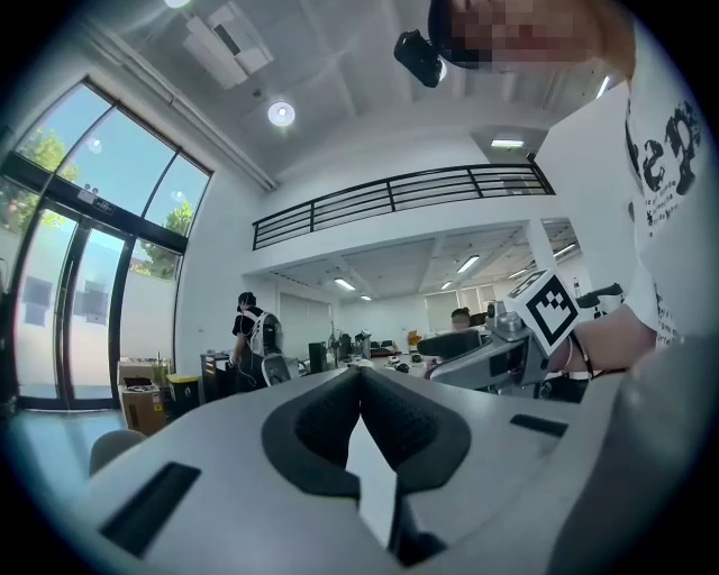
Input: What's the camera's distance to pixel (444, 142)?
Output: Approx. 139.9 in.
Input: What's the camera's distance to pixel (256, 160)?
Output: Approx. 152.7 in.
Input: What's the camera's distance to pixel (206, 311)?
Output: Approx. 106.8 in.
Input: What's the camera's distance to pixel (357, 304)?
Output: Approx. 311.4 in.
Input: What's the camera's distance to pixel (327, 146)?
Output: Approx. 154.5 in.
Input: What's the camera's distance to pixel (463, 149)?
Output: Approx. 133.7 in.
